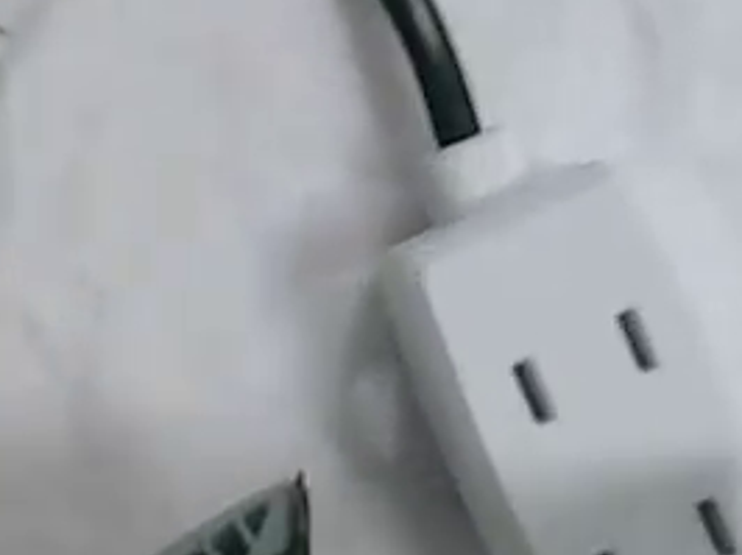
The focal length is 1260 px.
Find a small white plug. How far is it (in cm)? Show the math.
Pixel: (550, 341)
Opposite edges: (456, 474), (703, 358)
Apparent size = √((703 − 456)² + (474 − 358)²) = 273 px
Real size ≈ 2.8 cm
Depth = focal length × real size / apparent size = 1260 × 2.8 / 273 = 12.9 cm
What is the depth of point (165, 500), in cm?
14.2
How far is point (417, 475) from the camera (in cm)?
14.5
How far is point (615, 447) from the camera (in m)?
0.126
